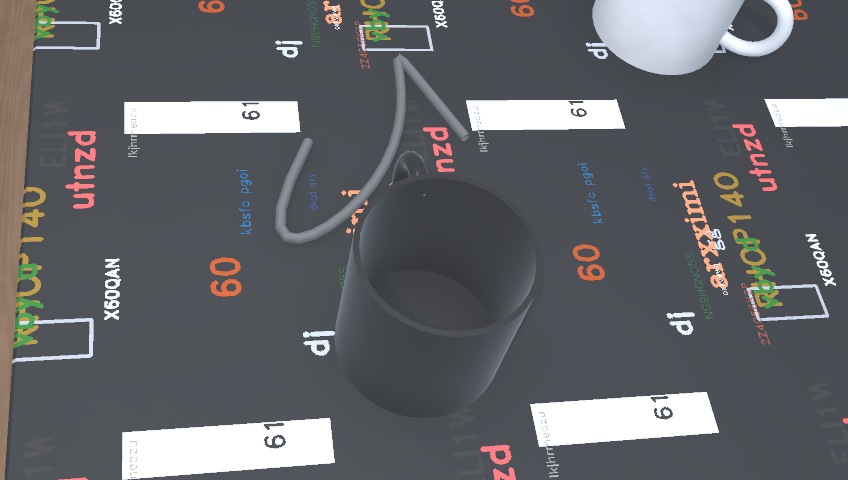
Find the distance between the mug @ (436, 281) and the camera. I need it in millimetres. Answer in a sentence. Answer: The estimated depth of the mug @ (436, 281) from the camera is 596 millimeters.
Estimate how far from the lens the spot at (122, 375) is. I need it in millimetres. Answer in a sentence. Answer: Relative to the camera, the spot at (122, 375) sits at a depth of 539 millimeters.
Check if the spot at (143, 427) is closer to camera than the spot at (713, 50). Answer yes or no. Answer: yes
How far is the spot at (143, 427) from the mug @ (436, 281) in millimetres? Answer in a sentence. Answer: As the crow flies, the spot at (143, 427) to the mug @ (436, 281) is 177 millimeters.
